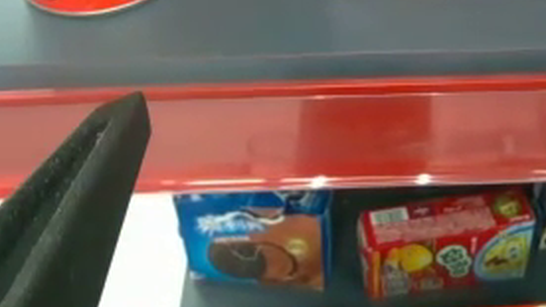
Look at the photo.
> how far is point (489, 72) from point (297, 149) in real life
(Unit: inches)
It comes to 2.9in.
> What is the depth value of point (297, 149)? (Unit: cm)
About 23.1cm.
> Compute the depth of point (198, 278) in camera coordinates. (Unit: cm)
About 59.7cm from the camera.
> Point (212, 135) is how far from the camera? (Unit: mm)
Close to 230mm.
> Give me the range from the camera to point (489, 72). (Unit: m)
I'd estimate 0.222m.
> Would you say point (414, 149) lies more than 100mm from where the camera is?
yep
